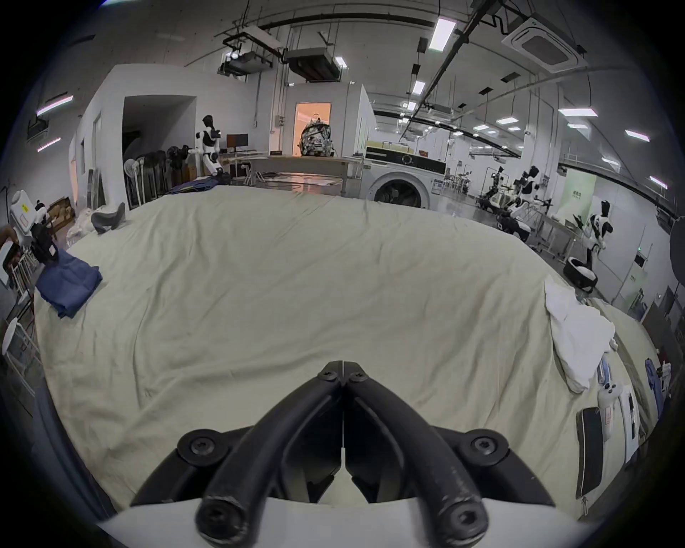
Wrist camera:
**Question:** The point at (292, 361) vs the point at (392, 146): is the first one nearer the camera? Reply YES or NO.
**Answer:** YES

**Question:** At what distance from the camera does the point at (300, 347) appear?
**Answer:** 23.6cm

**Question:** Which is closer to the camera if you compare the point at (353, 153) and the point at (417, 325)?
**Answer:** the point at (417, 325)

